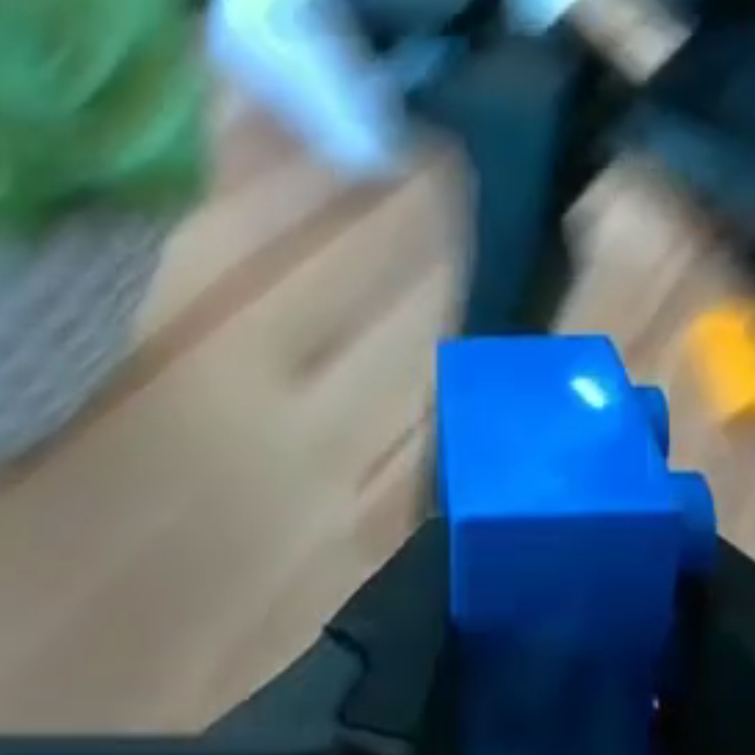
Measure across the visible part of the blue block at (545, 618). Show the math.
Real size: about 2.0 cm
Edge pixels: (455, 621), (670, 614)
Size in the image = sqrt((670 - 455)^2 + (621 - 614)^2) = 215 px
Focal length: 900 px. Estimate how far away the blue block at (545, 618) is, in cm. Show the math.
Distance from the camera = focal length * real size / size in the image = 900 * 2.0 / 215 = 8.4 cm
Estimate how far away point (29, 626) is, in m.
0.278
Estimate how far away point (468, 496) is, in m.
0.080
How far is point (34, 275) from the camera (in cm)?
21.6
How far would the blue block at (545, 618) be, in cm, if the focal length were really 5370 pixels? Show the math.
Distance from the camera = focal length * real size / size in the image = 5370 * 2.0 / 215 = 50.0 cm
